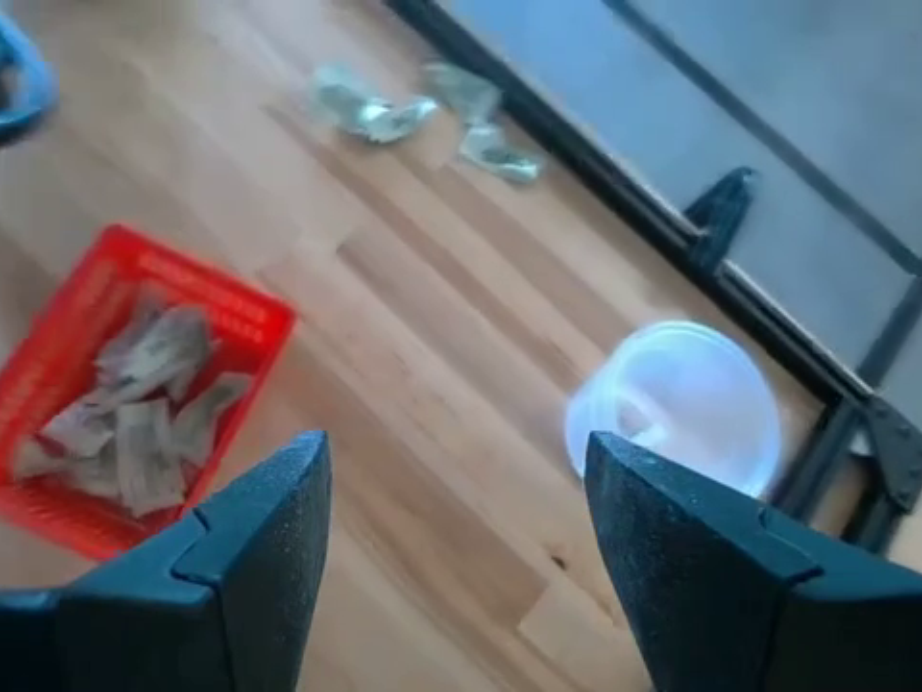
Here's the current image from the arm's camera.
To be in line with the red basket @ (45, 375), the fingertips should slide 20.3 cm to the left.
Along where the gripper points, the separation between its tips and the red basket @ (45, 375) is 20.4 cm.
